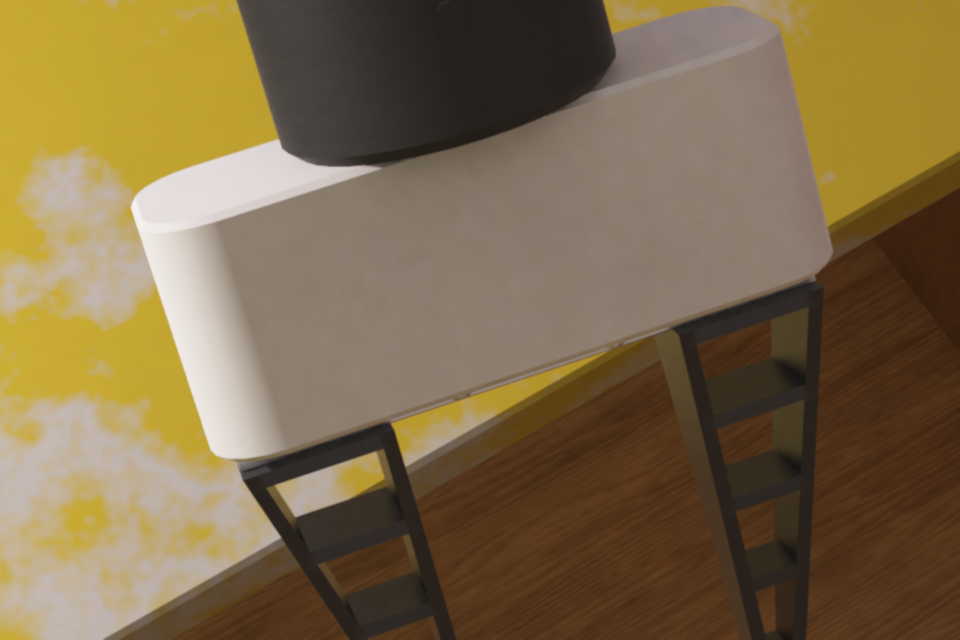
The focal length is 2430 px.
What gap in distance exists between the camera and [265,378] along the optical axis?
0.489 meters

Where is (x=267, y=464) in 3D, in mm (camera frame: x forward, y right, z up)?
(511, -45, -30)

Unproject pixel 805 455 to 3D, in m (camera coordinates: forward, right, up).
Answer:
(0.534, 0.071, -0.030)

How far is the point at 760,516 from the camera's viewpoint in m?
1.723

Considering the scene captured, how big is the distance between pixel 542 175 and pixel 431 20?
43 mm

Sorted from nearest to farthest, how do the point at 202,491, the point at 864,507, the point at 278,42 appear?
the point at 278,42, the point at 202,491, the point at 864,507

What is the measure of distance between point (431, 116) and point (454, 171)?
1.8 centimetres

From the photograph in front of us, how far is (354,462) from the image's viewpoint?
0.761m

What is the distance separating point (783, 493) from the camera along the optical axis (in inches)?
21.11

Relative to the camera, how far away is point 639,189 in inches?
19.49

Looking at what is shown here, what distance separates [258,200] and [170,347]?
0.994 feet

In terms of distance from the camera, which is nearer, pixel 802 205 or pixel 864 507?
pixel 802 205

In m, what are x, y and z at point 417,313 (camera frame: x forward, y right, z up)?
(0.492, -0.013, 0.001)

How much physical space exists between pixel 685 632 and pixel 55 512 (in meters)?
0.986

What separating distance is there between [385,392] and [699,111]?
8.6cm

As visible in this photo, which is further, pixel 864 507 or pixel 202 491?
pixel 864 507

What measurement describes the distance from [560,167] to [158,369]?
0.310 metres

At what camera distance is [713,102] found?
0.494 metres

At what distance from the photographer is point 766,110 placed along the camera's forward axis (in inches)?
19.57

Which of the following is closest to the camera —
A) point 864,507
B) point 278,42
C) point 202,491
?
point 278,42

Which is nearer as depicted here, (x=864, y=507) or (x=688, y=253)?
(x=688, y=253)

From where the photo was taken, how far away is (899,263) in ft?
5.890

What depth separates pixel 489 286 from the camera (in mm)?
494
